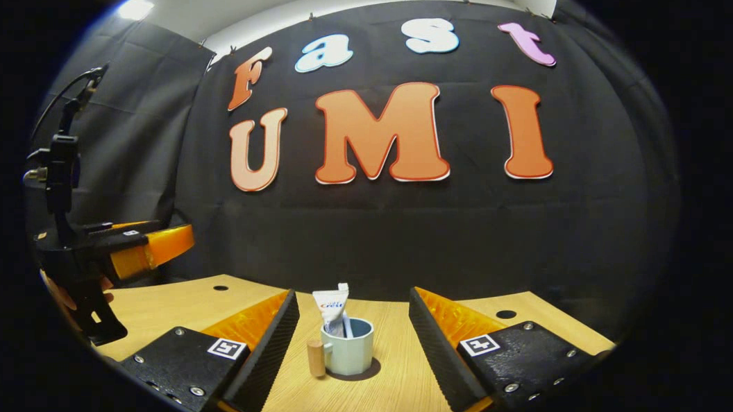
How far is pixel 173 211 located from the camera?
2.393 ft

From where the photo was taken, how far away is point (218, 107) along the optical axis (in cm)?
72.4

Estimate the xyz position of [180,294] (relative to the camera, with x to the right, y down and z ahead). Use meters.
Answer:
(-0.531, 0.305, 0.429)

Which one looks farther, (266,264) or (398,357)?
(266,264)

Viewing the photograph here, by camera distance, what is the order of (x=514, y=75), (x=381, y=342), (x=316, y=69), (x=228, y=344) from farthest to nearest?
(x=316, y=69) > (x=514, y=75) > (x=381, y=342) > (x=228, y=344)

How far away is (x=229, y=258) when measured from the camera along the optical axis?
2.377 ft

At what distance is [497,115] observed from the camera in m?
0.446

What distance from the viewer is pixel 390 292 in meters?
0.570

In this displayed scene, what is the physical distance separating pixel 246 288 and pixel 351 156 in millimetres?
569

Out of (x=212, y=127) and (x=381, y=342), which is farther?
(x=212, y=127)

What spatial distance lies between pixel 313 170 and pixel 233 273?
566 mm

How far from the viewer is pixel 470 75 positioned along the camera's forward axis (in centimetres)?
45.7

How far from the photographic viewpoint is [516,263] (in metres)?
0.463

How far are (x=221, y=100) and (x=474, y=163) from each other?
100.0 cm

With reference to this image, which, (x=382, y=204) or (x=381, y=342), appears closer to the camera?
(x=381, y=342)

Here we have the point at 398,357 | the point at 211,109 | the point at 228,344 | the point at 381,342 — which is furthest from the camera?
the point at 211,109

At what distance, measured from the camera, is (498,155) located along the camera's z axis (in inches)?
17.95

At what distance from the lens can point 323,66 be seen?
576 millimetres

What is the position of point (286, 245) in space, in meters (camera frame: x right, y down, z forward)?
(-0.244, 0.141, 0.647)

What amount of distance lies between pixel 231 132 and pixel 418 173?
0.712 metres

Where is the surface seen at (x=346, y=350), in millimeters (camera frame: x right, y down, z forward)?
(-23, 219, 238)

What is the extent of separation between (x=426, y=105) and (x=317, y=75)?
36.3cm

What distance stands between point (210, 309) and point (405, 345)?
0.454 m
